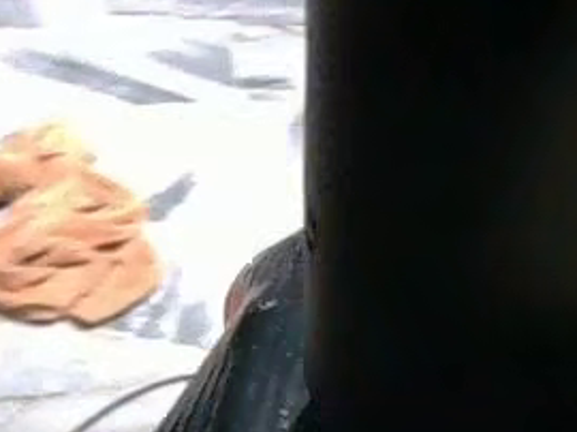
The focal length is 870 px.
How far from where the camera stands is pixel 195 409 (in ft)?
0.211

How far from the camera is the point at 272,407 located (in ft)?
0.202

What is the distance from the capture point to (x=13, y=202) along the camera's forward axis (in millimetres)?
1369

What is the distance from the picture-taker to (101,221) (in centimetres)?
133.9

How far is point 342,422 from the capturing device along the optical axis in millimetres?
61

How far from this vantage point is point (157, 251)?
1359mm

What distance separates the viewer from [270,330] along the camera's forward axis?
6.7 cm
